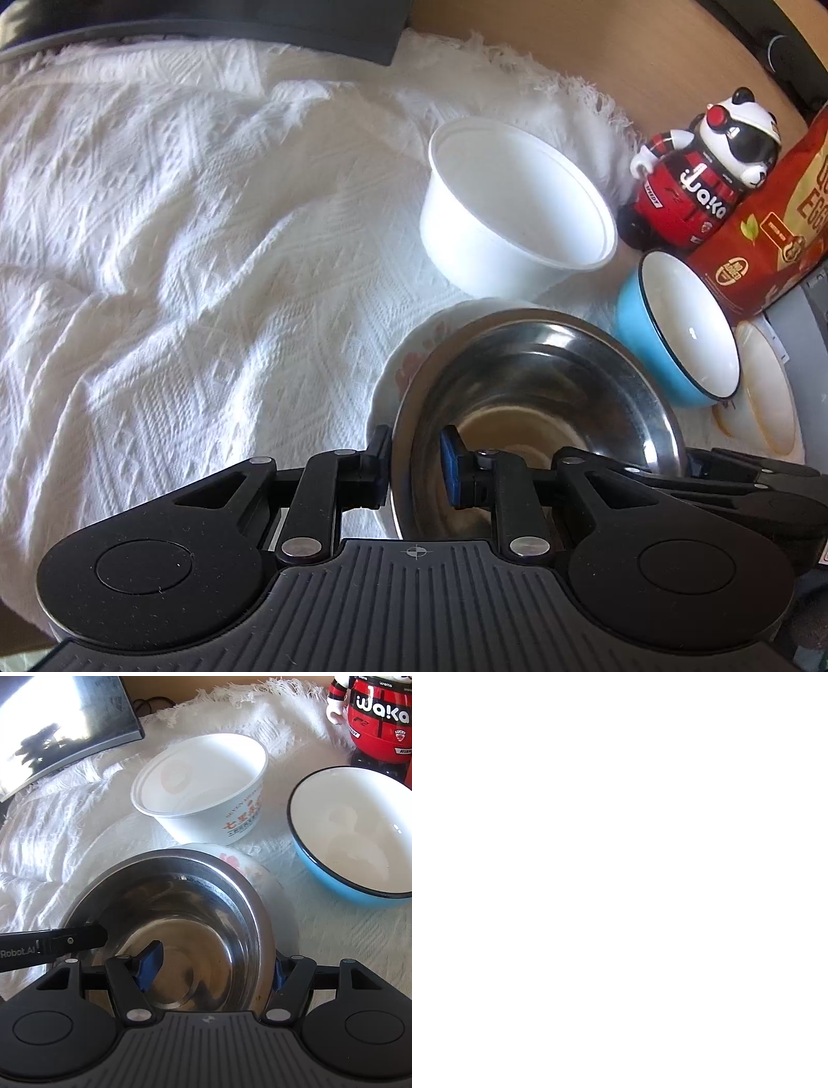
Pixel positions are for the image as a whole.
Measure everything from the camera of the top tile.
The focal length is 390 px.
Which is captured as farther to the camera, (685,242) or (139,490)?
(685,242)

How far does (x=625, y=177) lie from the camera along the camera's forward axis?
15.06 inches

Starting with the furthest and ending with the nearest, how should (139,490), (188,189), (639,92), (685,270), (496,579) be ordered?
1. (639,92)
2. (685,270)
3. (188,189)
4. (139,490)
5. (496,579)

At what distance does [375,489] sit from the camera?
99 mm

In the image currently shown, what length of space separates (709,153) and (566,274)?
24.2 centimetres

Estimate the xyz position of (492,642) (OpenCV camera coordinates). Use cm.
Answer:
(1.0, 4.0, 4.0)

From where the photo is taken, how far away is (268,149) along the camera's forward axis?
0.736ft

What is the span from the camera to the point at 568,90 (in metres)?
0.332

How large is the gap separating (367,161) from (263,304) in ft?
0.498

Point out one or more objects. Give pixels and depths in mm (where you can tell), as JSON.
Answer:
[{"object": "white paper bowl", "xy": [518, 207]}, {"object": "steel bowl", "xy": [538, 393], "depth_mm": 196}, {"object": "red box", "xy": [766, 228]}, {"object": "flowered plate", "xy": [409, 357]}, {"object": "cream plate", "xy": [766, 393]}, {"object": "blue bowl", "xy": [678, 336], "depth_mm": 304}]

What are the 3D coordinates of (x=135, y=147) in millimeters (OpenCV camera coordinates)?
(-206, -142, 202)

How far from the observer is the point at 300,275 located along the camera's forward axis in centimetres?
22.6

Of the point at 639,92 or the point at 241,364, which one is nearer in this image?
the point at 241,364

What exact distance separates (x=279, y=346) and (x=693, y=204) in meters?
0.392

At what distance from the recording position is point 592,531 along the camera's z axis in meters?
0.064

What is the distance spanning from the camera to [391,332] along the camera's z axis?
240mm

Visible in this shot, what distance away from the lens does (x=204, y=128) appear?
215 millimetres

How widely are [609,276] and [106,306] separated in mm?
411
